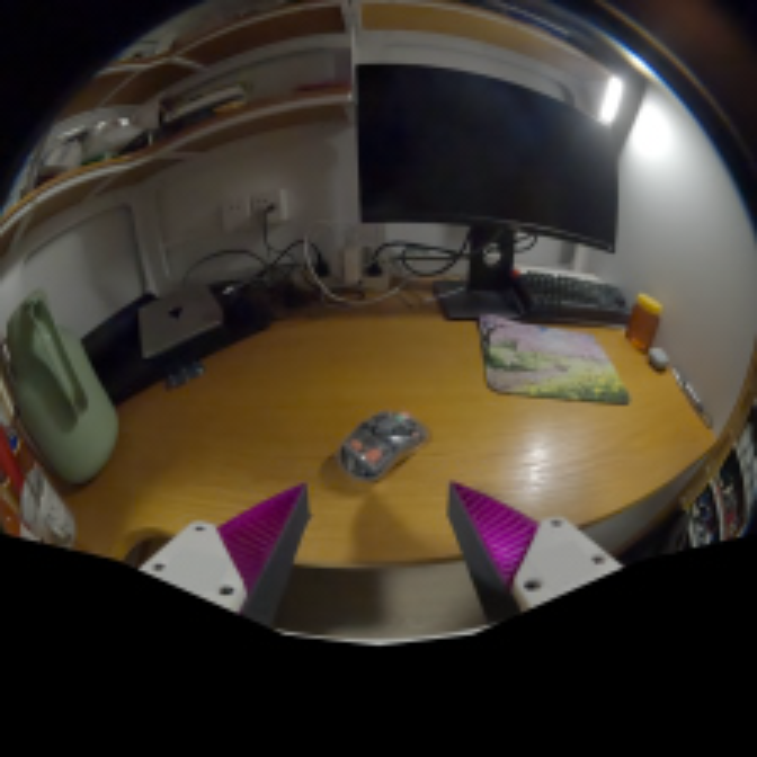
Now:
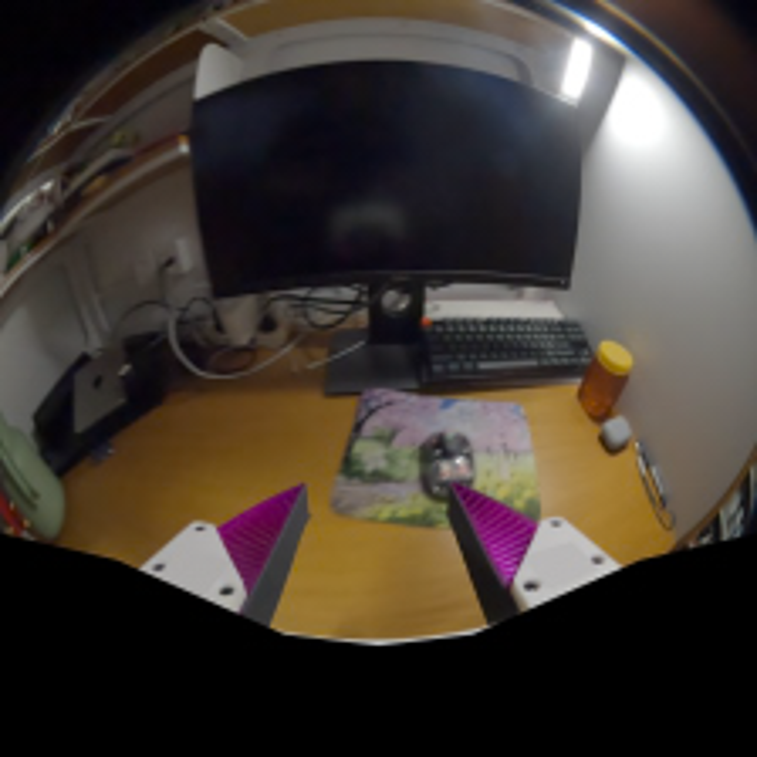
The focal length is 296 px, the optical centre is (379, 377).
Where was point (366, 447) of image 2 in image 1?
[499, 351]
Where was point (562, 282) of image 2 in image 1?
[609, 247]
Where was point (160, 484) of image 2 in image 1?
[290, 388]
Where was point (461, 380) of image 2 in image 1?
[549, 313]
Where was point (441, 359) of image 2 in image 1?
[536, 295]
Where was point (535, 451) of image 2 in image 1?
[611, 361]
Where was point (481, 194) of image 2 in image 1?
[562, 179]
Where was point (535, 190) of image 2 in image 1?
[592, 182]
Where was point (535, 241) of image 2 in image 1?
[593, 216]
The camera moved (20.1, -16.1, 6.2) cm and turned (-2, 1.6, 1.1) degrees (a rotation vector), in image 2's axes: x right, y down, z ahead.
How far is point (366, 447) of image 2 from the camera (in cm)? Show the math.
Match in image 1: (499, 351)
Lens distortion: too large to triangulate
Depth ~ 40.1 cm
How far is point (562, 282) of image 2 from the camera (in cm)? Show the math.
Match in image 1: (609, 247)
Lens distortion: too large to triangulate
Depth ~ 38.4 cm
